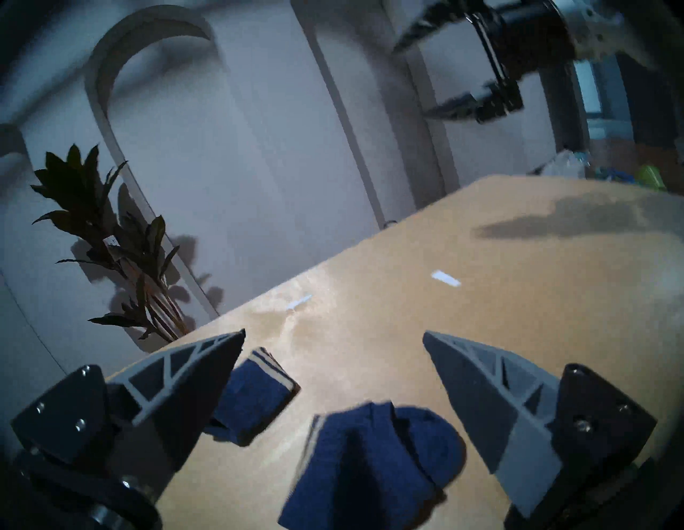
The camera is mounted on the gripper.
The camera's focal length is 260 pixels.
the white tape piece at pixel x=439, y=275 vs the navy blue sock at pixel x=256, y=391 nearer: The navy blue sock.
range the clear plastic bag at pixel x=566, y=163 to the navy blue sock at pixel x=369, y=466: 1902 millimetres.
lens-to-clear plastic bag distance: 1302 millimetres.
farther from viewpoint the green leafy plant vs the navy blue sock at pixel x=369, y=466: The green leafy plant.
